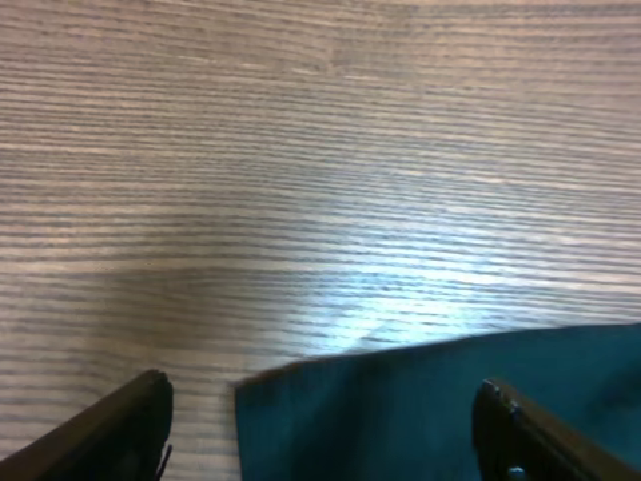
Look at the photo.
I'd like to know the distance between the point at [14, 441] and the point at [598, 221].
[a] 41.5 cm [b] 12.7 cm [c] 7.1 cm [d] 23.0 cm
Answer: [d] 23.0 cm
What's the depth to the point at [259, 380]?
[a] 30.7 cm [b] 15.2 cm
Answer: [b] 15.2 cm
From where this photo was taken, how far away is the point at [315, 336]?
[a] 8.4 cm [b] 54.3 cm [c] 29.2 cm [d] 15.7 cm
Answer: [d] 15.7 cm
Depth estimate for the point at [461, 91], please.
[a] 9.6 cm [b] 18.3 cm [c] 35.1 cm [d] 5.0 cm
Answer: [b] 18.3 cm
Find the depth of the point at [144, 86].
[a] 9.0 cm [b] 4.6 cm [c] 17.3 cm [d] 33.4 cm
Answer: [c] 17.3 cm
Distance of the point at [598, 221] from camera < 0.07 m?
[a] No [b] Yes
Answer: [a] No
